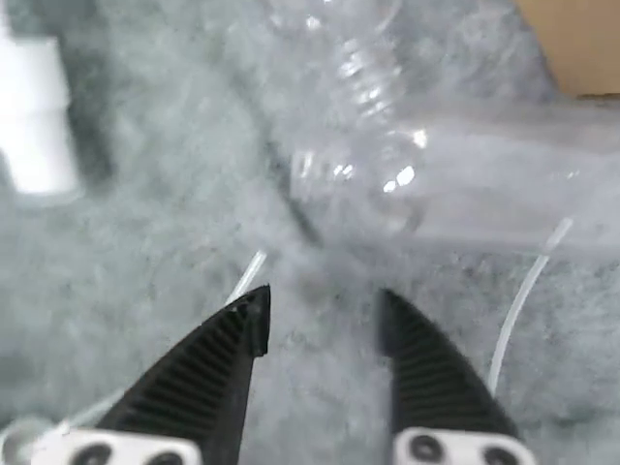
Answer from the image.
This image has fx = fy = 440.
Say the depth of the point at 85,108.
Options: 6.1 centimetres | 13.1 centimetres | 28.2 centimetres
13.1 centimetres
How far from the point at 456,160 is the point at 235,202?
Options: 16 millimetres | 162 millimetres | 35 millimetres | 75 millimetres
75 millimetres
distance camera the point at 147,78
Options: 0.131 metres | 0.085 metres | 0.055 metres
0.131 metres
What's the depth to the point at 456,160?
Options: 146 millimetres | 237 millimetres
146 millimetres
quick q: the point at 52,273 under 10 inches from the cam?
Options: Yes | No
Yes
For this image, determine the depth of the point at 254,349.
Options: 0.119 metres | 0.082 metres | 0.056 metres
0.119 metres
